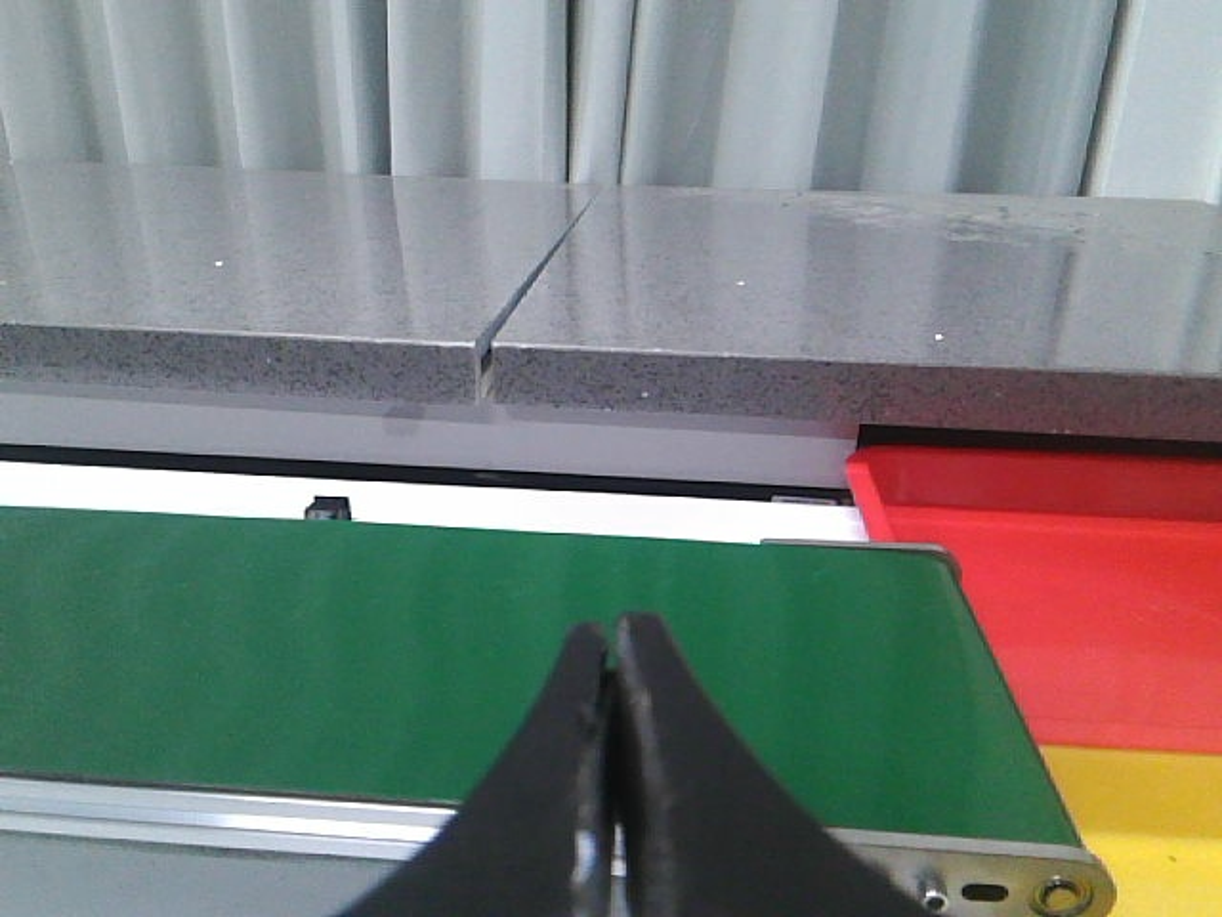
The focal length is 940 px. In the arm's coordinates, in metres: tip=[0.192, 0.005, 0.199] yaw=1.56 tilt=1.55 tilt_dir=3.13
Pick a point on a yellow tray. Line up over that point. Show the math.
Yellow tray: at (1146, 822)
Going straight down, the gripper lands: below the picture
Gap right in the picture ≈ 0.186 m
Gap up in the picture ≈ 0.166 m
Picture right, in the arm's axes = (cos(yaw), sin(yaw)) = (cos(1.56), sin(1.56)) = (0.011, 1.000)
Picture up, in the arm's axes = (-sin(yaw), cos(yaw)) = (-1.000, 0.011)
Move = gap right · picture right + gap up · picture up = 0.186 · (0.011, 1.000) + 0.166 · (-1.000, 0.011) = (-0.164, 0.188) m
New position = tip + move = (0.192, 0.005) + (-0.164, 0.188) = (0.028, 0.193) m
Length of the move = √((-0.164)² + 0.188²) = 0.249 m
Lined up already (within 0.02 m)? 0.249 ≥ 0.02, so no
